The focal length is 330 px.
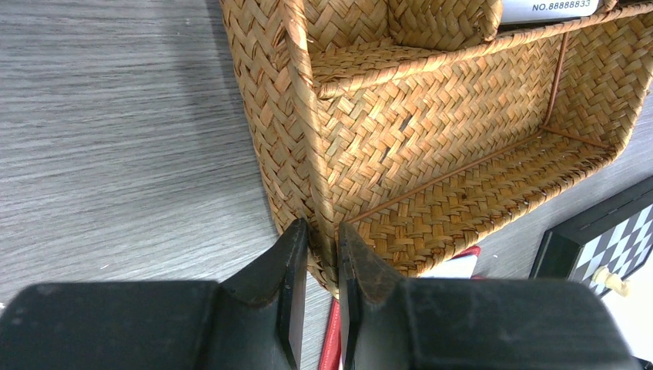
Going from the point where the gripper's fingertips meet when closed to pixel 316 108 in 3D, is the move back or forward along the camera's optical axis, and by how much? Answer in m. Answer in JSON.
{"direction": "back", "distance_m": 0.047}

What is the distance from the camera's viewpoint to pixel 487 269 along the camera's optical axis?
349 mm

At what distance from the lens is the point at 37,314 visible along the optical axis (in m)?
0.032

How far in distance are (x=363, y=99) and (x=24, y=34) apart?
13.7 centimetres

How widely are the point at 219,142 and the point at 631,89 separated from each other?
268 mm

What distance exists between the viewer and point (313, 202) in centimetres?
12.6

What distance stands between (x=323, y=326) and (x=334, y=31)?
7.69 inches

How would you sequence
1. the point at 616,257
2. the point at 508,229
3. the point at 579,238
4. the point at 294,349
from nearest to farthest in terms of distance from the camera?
1. the point at 294,349
2. the point at 508,229
3. the point at 579,238
4. the point at 616,257

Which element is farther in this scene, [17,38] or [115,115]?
[115,115]

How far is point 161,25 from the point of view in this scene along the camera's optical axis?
0.122 meters

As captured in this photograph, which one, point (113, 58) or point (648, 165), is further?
point (648, 165)

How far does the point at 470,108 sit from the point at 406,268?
0.394 ft

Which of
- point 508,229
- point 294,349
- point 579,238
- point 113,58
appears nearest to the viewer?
point 294,349

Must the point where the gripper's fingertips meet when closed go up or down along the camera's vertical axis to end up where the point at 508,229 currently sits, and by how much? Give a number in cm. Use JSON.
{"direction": "down", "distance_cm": 2.6}

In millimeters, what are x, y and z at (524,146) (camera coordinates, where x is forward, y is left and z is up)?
(264, -158, 32)

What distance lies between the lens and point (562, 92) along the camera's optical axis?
260mm

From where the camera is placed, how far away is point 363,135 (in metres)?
0.188

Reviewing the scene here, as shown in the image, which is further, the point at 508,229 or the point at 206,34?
the point at 508,229

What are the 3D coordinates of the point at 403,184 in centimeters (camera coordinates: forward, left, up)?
(22.3, -5.2, 0.1)

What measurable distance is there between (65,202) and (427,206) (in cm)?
19.0

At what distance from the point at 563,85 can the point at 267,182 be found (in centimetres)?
24.8

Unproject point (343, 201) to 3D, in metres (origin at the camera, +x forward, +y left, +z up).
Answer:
(0.201, -0.011, -0.010)

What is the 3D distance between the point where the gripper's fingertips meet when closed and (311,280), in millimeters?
81

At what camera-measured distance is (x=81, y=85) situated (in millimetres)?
117

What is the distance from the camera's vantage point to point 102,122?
4.91 inches

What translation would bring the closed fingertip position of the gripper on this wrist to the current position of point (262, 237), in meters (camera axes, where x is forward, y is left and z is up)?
(0.035, 0.032, -0.010)

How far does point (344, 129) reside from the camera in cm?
18.0
